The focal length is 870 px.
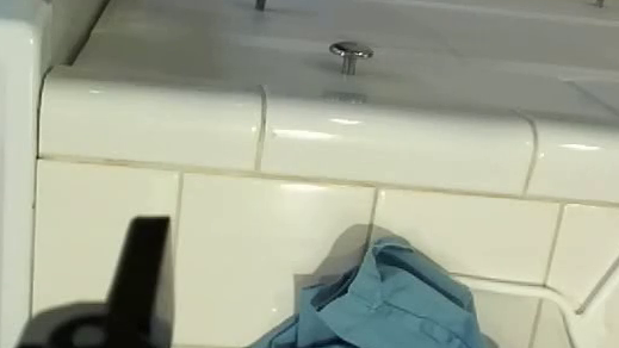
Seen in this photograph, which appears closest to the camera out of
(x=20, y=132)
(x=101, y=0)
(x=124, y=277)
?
(x=124, y=277)

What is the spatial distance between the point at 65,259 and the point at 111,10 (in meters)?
0.20

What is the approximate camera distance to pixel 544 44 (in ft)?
2.19

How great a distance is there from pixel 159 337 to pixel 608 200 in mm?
426

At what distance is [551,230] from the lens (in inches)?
20.52

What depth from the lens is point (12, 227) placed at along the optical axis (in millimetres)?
482

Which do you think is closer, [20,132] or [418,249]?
[20,132]

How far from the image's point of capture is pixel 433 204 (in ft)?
1.66

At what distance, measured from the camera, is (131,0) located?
2.105 ft

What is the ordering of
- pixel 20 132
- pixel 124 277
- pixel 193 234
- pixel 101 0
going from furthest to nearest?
pixel 101 0 → pixel 193 234 → pixel 20 132 → pixel 124 277

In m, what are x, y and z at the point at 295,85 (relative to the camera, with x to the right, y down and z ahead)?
(-0.009, -0.052, 0.505)

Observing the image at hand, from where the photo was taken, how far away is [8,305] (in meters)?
0.51

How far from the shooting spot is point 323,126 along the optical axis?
1.573ft

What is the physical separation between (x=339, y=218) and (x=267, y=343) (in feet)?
0.29

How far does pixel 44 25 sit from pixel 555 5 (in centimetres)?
52.2

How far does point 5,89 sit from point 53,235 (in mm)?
93

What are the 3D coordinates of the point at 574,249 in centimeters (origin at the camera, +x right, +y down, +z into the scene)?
(15.5, 4.4, 52.9)

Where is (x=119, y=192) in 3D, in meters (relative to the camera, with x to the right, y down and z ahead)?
(-0.106, 0.010, 0.484)

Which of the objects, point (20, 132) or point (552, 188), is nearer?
point (20, 132)

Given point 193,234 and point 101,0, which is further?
point 101,0

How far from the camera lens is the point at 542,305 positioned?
53.9cm

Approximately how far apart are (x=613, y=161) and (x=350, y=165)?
14.8 centimetres

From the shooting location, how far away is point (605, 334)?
555 millimetres
